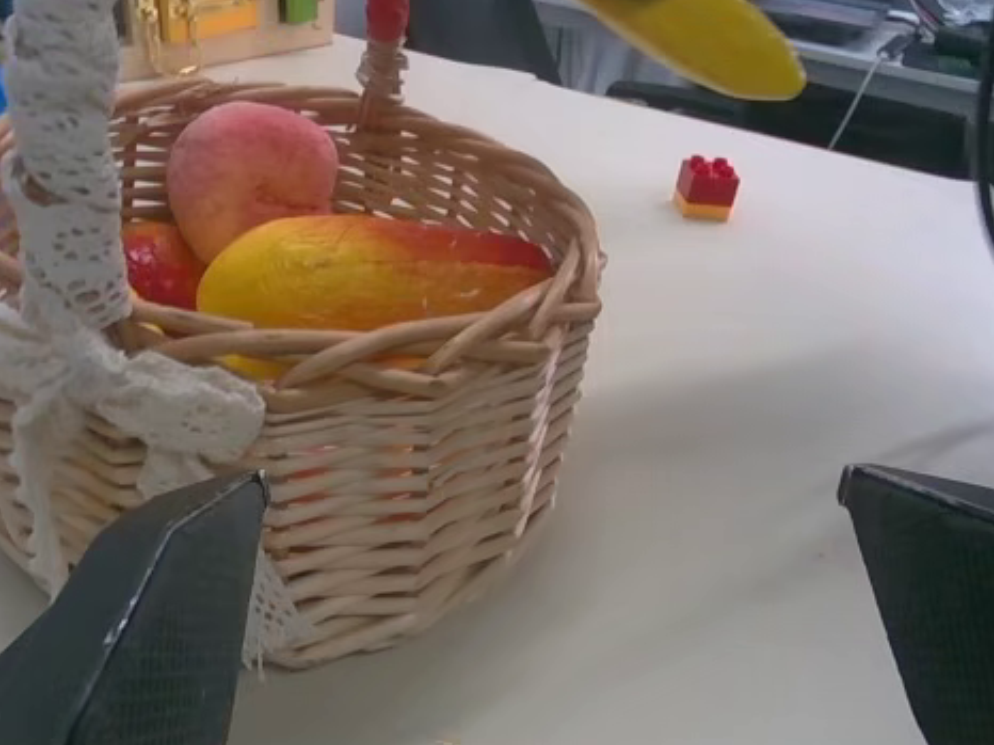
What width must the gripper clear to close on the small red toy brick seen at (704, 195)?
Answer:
Just about 4 cm.
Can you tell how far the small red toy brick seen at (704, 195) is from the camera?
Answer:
56 cm.
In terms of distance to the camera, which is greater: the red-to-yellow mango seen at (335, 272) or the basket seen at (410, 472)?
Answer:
I think the red-to-yellow mango.
